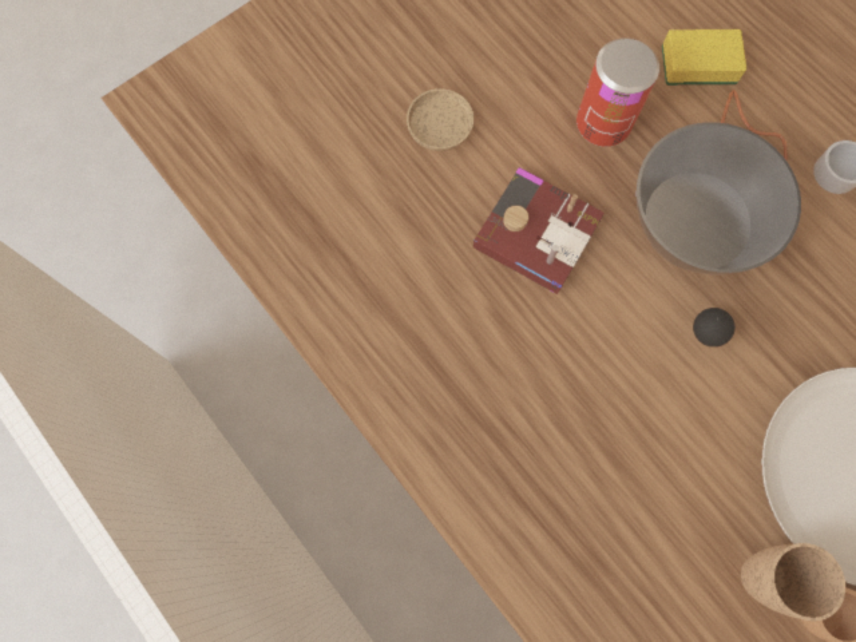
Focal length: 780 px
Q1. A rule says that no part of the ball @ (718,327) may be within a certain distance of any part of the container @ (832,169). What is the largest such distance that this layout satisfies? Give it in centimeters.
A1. Roughly 20.8 cm

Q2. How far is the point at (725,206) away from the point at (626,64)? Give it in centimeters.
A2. Roughly 20.9 cm

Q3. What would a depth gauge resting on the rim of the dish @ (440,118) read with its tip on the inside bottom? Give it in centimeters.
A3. Roughly 1.1 cm

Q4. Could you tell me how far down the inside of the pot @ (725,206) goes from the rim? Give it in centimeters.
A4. Roughly 6.7 cm

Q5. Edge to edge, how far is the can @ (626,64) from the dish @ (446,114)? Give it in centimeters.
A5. Roughly 12.2 cm

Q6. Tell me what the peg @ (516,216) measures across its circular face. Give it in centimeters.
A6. Roughly 2.6 cm

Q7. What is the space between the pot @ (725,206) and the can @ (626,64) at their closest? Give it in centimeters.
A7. Roughly 4.1 cm

